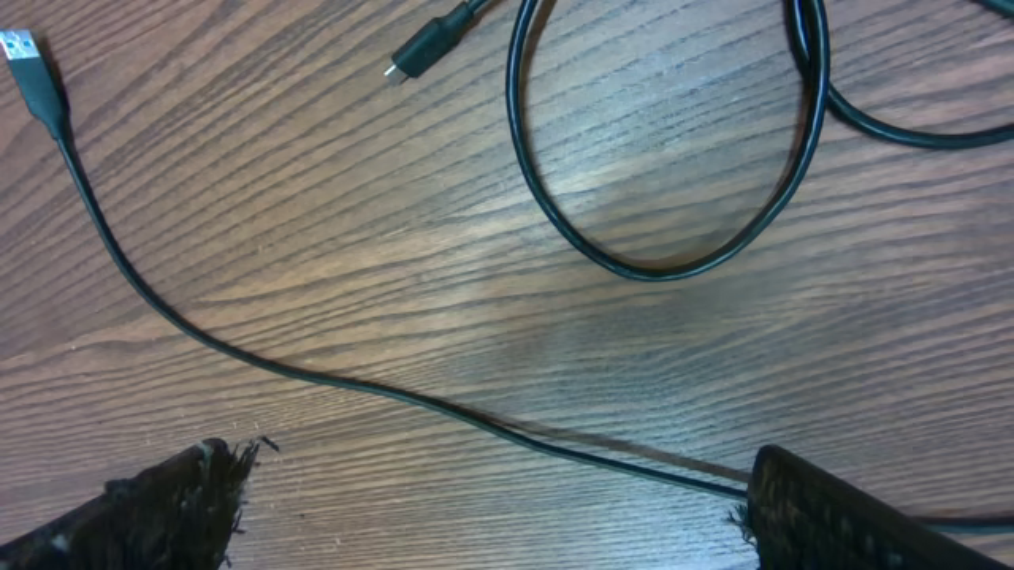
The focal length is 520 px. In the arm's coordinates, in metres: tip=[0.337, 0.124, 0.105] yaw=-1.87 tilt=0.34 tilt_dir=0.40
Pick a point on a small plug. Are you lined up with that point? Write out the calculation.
Small plug: pixel (434, 40)
Going straight down, the gripper lands at: (567, 324)
Gap right in the picture: about -0.052 m
Gap up in the picture: about 0.107 m
Picture right, in the arm's axes = (cos(yaw), sin(yaw)) = (cos(-1.87), sin(-1.87)) = (-0.295, -0.956)
Picture up, in the arm's axes = (-sin(yaw), cos(yaw)) = (0.956, -0.295)
Move = gap right * picture right + gap up * picture up = -0.052 * (-0.295, -0.956) + 0.107 * (0.956, -0.295) = (0.118, 0.018) m
Goal = tip + move = (0.337, 0.124) + (0.118, 0.018) = (0.455, 0.142) m
Distance to move = sqrt(0.118^2 + 0.018^2) = 0.119 m
Lined up (within 0.02 m)? 0.119 >= 0.02, so no
